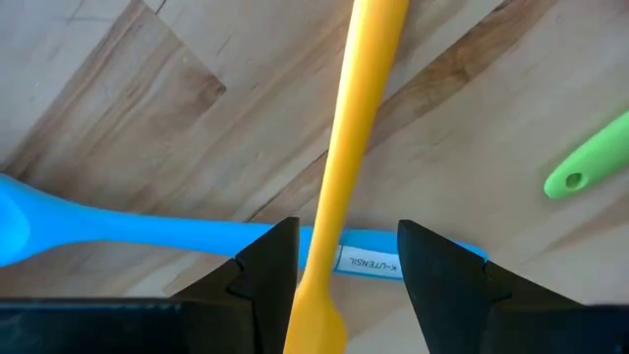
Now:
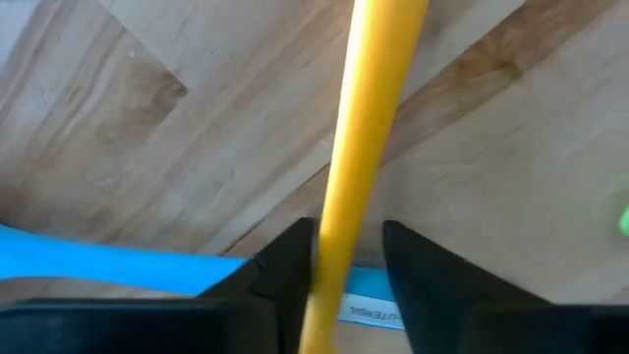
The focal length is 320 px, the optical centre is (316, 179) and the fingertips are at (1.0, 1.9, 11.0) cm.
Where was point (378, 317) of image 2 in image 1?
[372, 266]
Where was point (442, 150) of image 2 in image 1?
[415, 135]
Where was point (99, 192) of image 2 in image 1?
[147, 170]
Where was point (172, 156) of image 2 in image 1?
[210, 141]
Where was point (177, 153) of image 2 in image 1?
[214, 138]
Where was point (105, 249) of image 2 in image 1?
[145, 218]
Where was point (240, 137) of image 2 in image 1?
[265, 125]
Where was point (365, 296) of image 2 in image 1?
[360, 248]
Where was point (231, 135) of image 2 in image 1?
[258, 124]
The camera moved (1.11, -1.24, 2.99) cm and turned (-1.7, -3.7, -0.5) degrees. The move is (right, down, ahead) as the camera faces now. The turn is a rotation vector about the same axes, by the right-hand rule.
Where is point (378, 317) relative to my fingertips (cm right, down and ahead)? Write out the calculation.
Same point in image 1: (372, 266)
Lens distortion: small
Without the rotation = (372, 266) rotated by (1.7, 3.7, 0.5) degrees = (392, 258)
Disparity in y = 258 - 317 = -59 px
Pixels from centre = 258 - 179 = 79 px
Depth = (focal length * move down - pixels from centre * move ahead) / disparity = (320 * (-1.24) - 79 * 2.99) / (-59) = (-396.8 - 236.21) / (-59) = -633.01 / (-59) = 10.7 cm
Right of the camera = (x - centre x) * depth / focal length = (378 - 316) * 10.7 / 320 = 2.1 cm
Down from the camera = (y - centre y) * depth / focal length = (317 - 179) * 10.7 / 320 = 4.6 cm
From the fingertips = (right, down, depth) - fingertips = (2.1, 4.6, 10.7) - (1.0, 1.9, 11.0) = (1.1, 2.7, -0.3) cm
If I closed now, would that point be between the fingertips? no
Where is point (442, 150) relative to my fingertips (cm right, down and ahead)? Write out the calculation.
Same point in image 1: (415, 135)
Lens distortion: small
Without the rotation = (415, 135) rotated by (1.7, 3.7, 0.5) degrees = (439, 125)
Disparity in y = 125 - 150 = -25 px
Pixels from centre = 125 - 179 = -54 px
Depth = (focal length * move down - pixels from centre * move ahead) / disparity = (320 * (-1.24) - (-54) * 2.99) / (-25) = (-396.8 - (-161.46)) / (-25) = -235.34 / (-25) = 9.4 cm
Right of the camera = (x - centre x) * depth / focal length = (442 - 316) * 9.4 / 320 = 3.7 cm
Down from the camera = (y - centre y) * depth / focal length = (150 - 179) * 9.4 / 320 = -0.9 cm
From the fingertips = (right, down, depth) - fingertips = (3.7, -0.9, 9.4) - (1.0, 1.9, 11.0) = (2.7, -2.8, -1.6) cm
If I closed now, would that point be between the fingertips? no
